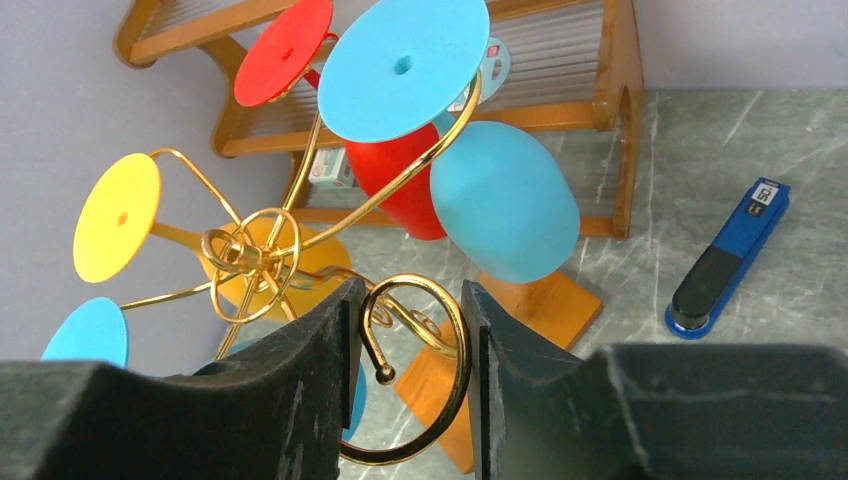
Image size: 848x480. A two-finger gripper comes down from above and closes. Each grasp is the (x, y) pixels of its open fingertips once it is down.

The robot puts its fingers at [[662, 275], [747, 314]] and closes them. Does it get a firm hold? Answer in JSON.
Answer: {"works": true}

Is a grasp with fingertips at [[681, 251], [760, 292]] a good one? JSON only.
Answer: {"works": true}

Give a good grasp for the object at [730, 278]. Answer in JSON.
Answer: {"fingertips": [[698, 242], [761, 271]]}

